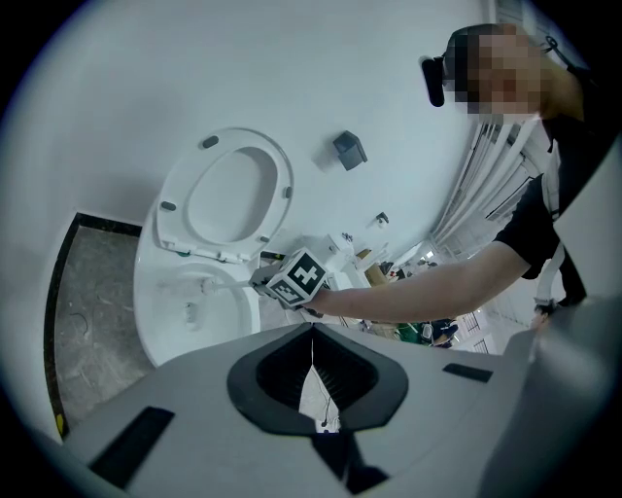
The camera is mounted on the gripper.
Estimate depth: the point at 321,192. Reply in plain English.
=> The depth is 0.97 metres.
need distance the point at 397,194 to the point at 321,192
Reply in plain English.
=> I get 0.93 metres.
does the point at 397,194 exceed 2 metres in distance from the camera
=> Nope
